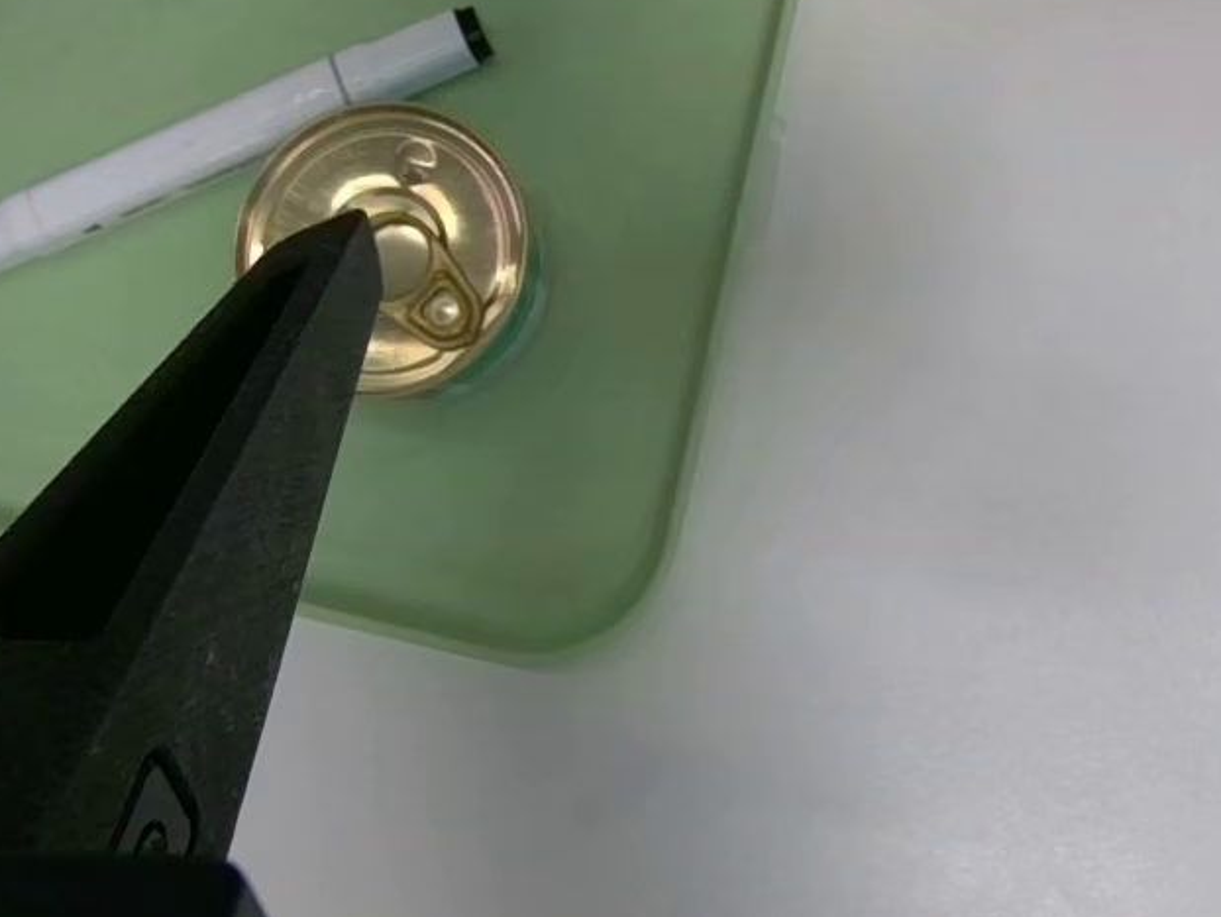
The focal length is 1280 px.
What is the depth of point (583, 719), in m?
0.298
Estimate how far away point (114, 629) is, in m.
0.072
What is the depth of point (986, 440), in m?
0.304
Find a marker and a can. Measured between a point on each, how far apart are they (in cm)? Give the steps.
Marker: at (152, 169), depth ≈ 30.8 cm
Can: at (387, 160), depth ≈ 28.5 cm
Gap across the image ≈ 6.4 cm
Depth gap = 30.8 - 28.5 = 2.3 cm
Total distance = √(gap across the image² + depth gap²) = √(6.4² + 2.3²) = 6.8 cm
